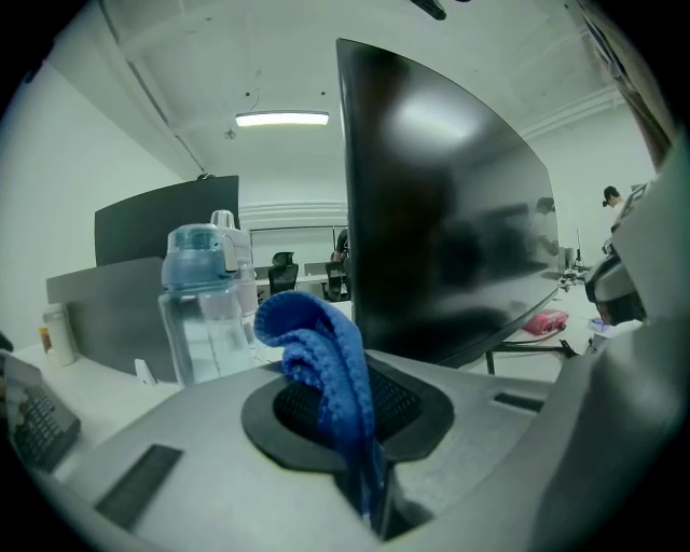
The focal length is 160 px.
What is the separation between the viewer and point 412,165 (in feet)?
0.385

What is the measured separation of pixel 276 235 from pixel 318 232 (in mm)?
892

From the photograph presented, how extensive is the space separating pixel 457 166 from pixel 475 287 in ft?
0.422

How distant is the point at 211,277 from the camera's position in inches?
4.62

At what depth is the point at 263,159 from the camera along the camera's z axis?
2.556 metres

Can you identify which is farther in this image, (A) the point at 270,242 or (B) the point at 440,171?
(A) the point at 270,242

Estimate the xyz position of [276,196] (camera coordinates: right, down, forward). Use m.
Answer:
(-1.264, -1.445, 2.792)

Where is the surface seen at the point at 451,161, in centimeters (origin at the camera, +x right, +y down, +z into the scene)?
(10.8, -11.2, 12.6)

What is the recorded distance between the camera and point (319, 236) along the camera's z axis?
3454 millimetres

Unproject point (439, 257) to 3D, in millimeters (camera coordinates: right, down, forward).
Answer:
(84, -14, 131)

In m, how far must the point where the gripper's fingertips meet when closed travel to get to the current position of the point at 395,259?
0.072

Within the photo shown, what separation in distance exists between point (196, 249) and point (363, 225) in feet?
0.472

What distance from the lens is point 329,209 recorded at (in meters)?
2.992

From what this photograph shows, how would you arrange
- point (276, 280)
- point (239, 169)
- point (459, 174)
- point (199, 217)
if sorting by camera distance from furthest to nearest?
1. point (239, 169)
2. point (276, 280)
3. point (199, 217)
4. point (459, 174)

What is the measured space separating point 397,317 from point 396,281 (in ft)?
0.098

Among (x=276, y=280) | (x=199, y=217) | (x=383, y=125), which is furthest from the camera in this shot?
(x=276, y=280)

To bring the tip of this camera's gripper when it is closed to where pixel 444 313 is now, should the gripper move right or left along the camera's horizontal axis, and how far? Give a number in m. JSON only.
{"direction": "right", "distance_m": 0.089}

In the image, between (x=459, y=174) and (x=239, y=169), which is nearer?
(x=459, y=174)

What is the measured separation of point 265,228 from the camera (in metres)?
3.050

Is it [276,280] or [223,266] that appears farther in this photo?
[276,280]

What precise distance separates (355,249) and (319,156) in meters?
3.587

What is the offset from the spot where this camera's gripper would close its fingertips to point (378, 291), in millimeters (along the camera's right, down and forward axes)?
(19, -39, 11)

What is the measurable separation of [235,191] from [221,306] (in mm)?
358

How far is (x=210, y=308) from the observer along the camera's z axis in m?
0.120

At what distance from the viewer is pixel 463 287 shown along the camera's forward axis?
0.141m

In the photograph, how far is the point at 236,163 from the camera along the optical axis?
8.037 feet
